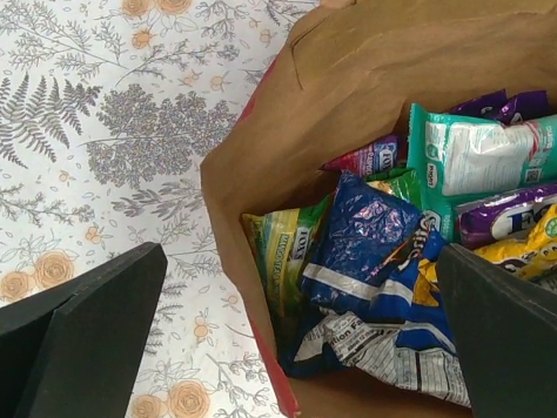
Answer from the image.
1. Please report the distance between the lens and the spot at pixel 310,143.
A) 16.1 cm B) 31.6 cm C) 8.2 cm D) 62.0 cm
B) 31.6 cm
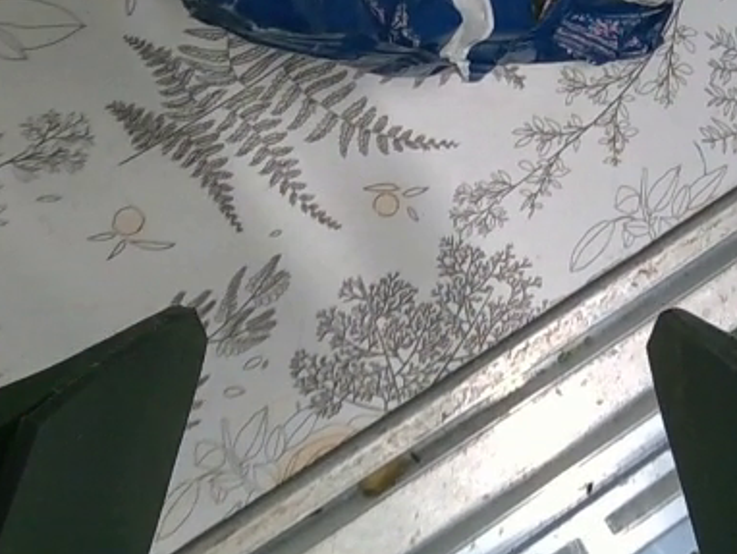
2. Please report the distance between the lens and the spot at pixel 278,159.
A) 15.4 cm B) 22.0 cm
B) 22.0 cm
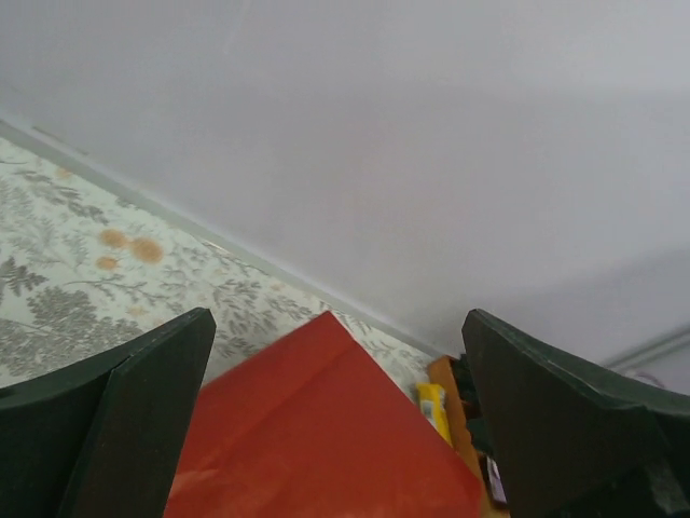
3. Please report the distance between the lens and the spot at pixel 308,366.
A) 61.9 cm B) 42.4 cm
B) 42.4 cm
